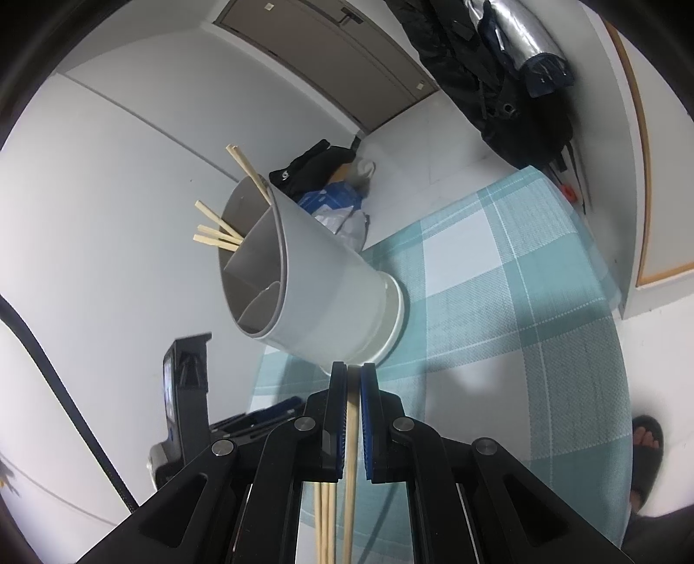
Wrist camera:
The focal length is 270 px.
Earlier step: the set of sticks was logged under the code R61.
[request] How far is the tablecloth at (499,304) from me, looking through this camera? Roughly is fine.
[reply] 173 millimeters
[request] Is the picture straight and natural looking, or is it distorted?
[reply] Tilted, with wide-angle distortion
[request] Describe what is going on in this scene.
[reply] A dark gripper holds a thin stick above a table with a teal and white checked cloth. A light-coloured holder with compartments stands on the table with a few sticks in it, and more sticks lie nearby. Dark items and bags can be seen in the background, along with part of a person's foot in a dark sandal.
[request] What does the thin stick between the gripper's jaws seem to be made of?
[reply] Wood or bamboo
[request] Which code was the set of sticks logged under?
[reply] R61
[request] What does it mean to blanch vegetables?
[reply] Boil them briefly, then cool them quickly
